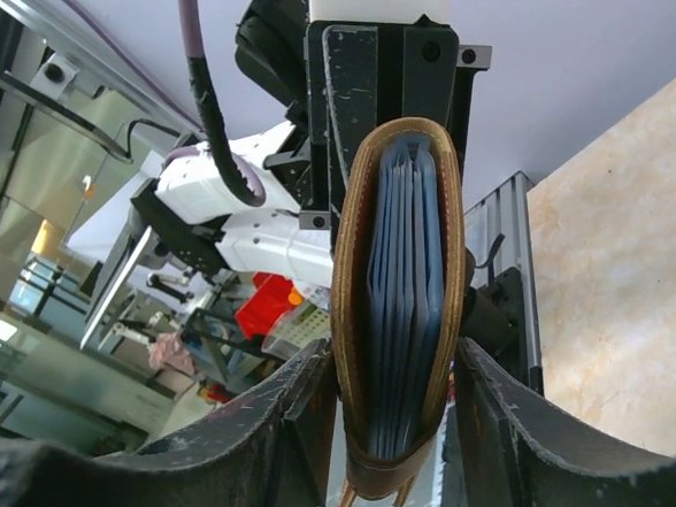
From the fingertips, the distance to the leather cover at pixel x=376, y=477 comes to 1.5 inches.
